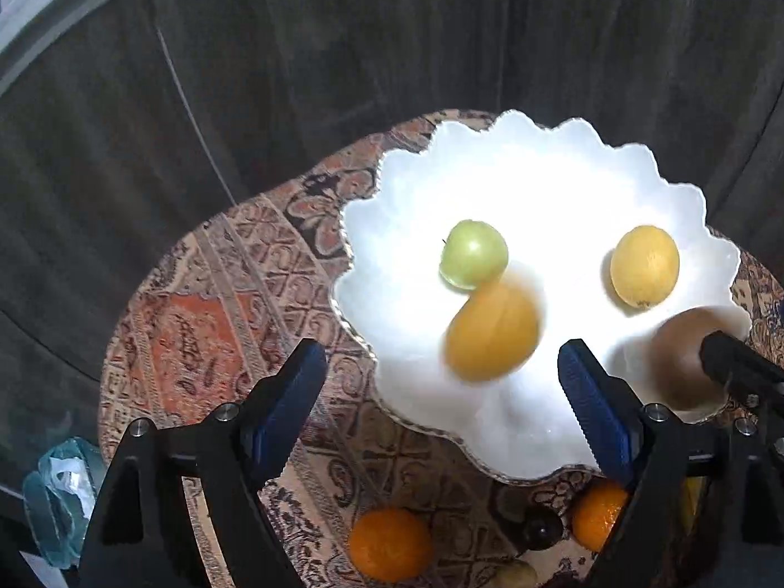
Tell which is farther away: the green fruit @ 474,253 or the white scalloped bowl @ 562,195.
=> The white scalloped bowl
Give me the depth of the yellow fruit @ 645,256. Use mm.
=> 203 mm
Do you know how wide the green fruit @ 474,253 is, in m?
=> 0.043 m
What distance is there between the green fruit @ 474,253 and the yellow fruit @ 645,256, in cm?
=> 11.8 cm
